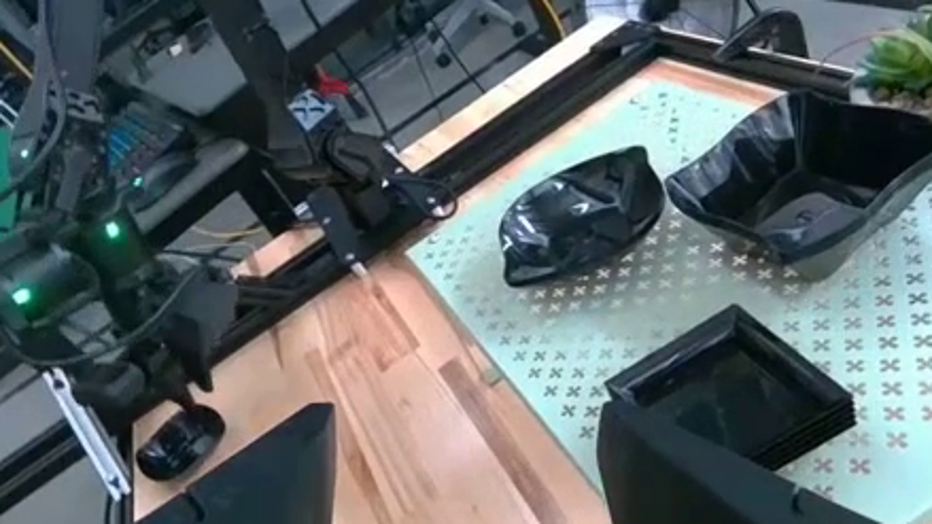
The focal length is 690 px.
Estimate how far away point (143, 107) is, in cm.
138.3
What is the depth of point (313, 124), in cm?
68.5
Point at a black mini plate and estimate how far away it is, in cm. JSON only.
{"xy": [731, 385], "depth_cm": 26.0}
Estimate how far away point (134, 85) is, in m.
1.373
